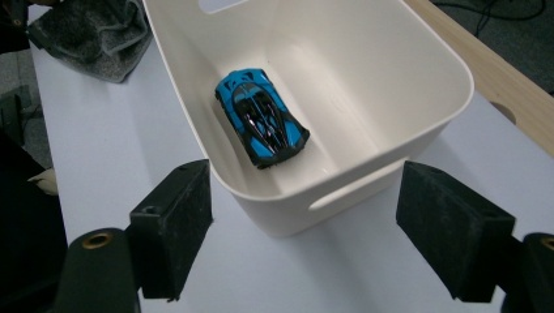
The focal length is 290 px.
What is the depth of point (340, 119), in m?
0.347
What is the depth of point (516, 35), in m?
1.329
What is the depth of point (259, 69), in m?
0.357
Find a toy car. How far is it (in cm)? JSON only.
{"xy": [261, 118], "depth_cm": 31.2}
